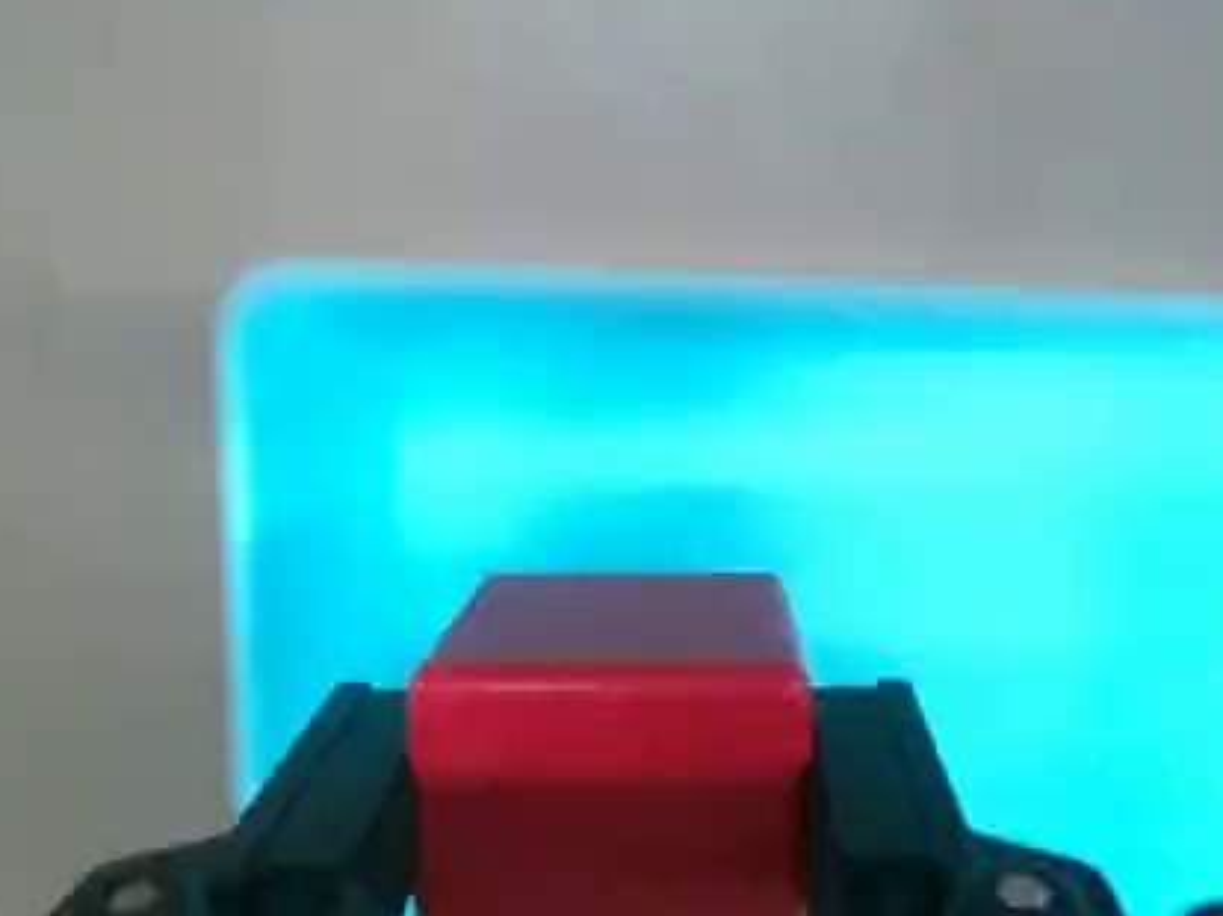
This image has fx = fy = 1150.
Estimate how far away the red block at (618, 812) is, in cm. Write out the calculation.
Actual size ≈ 4.2 cm
Opposite edges: (415, 812), (802, 812)
Apparent size = 802 − 415 = 387 px
Depth = focal length × actual size / apparent size = 1150 × 4.2 / 387 = 12.5 cm
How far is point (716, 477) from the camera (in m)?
0.34
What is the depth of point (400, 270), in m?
0.32
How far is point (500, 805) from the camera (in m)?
0.12
